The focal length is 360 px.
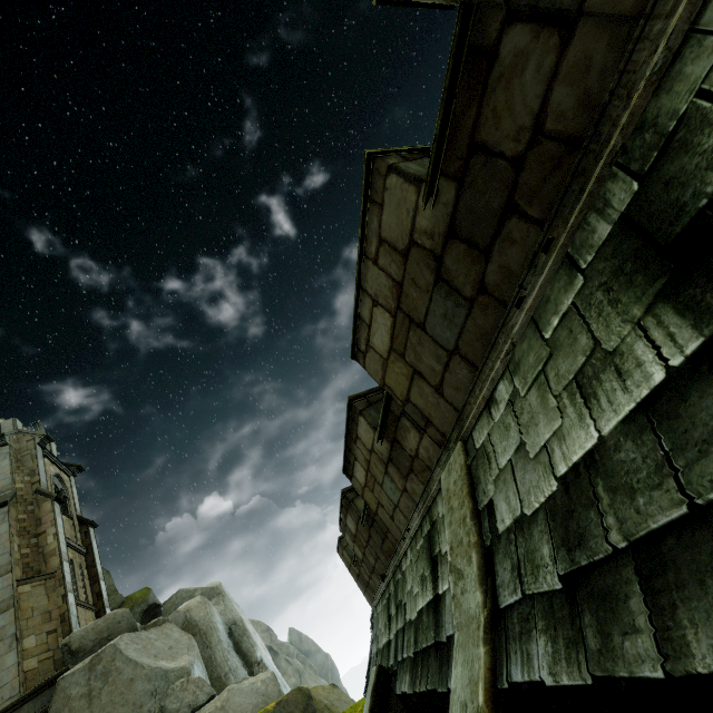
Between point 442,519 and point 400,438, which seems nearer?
point 442,519

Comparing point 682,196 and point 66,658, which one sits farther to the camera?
point 66,658

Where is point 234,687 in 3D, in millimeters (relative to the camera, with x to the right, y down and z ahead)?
(-4737, 12870, 13844)

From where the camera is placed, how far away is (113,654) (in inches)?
560

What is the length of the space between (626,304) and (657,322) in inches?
6.8

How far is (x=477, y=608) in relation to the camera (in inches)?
99.9

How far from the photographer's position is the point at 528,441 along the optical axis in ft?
7.22

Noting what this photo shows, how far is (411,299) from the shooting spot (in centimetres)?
349

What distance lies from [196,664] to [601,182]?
70.5ft

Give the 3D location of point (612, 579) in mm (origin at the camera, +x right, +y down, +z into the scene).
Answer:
(990, 865, 1380)

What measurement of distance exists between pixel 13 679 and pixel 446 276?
22635 millimetres

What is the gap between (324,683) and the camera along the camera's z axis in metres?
59.4

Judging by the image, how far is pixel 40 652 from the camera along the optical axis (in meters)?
15.2

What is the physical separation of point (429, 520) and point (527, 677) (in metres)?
2.56

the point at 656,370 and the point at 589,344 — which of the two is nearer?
the point at 656,370

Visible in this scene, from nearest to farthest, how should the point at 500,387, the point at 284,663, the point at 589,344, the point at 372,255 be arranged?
the point at 589,344, the point at 500,387, the point at 372,255, the point at 284,663

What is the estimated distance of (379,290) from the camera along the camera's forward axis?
3887 mm

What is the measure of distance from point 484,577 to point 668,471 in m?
1.81

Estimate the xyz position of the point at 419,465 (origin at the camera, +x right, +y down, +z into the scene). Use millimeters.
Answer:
(829, 1431, 4695)

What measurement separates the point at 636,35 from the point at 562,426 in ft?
5.76

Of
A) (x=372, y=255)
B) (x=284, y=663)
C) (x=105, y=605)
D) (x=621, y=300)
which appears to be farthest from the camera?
(x=284, y=663)

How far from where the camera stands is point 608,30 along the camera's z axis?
160cm

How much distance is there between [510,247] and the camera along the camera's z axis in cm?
240
